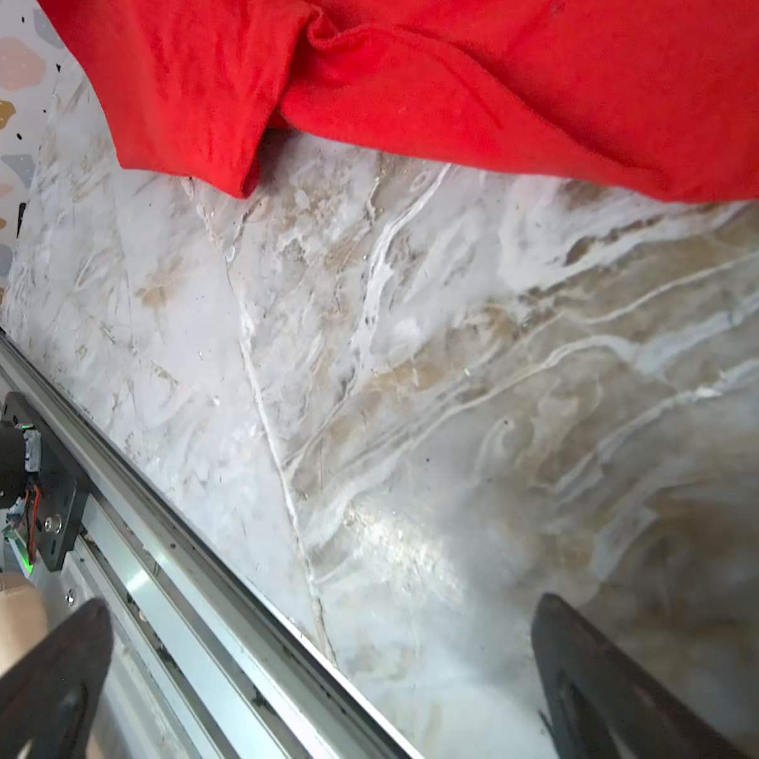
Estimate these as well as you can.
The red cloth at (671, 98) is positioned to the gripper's right.
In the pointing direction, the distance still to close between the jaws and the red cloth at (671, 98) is 7.4 cm.
